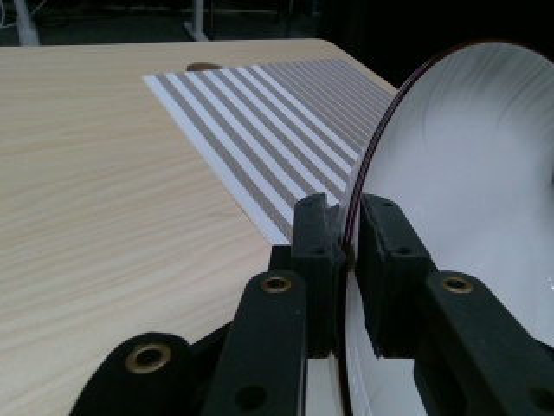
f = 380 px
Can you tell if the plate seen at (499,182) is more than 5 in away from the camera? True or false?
True.

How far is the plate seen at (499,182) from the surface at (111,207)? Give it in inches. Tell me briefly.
About 9.8 in, straight-line.

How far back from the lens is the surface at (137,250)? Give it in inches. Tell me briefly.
That's 10.1 in.

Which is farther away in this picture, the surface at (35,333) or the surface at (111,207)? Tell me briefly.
That would be the surface at (111,207).

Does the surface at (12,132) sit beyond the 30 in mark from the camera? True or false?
False.

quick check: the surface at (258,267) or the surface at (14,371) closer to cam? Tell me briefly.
the surface at (14,371)

